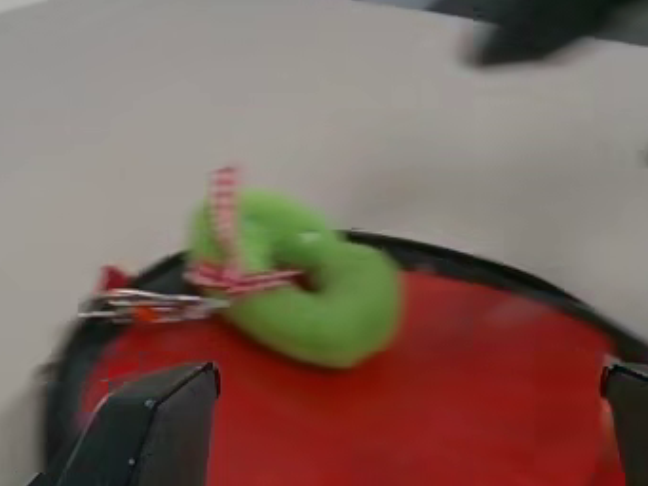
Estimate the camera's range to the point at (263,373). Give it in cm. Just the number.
21.6
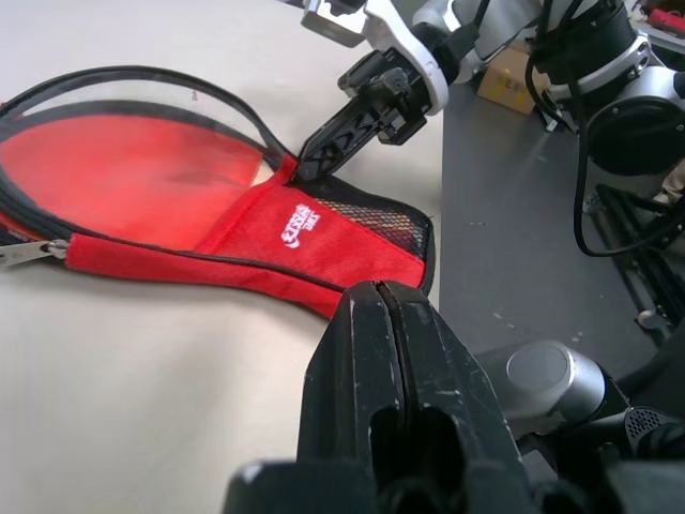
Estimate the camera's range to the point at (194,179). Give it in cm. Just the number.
26.8
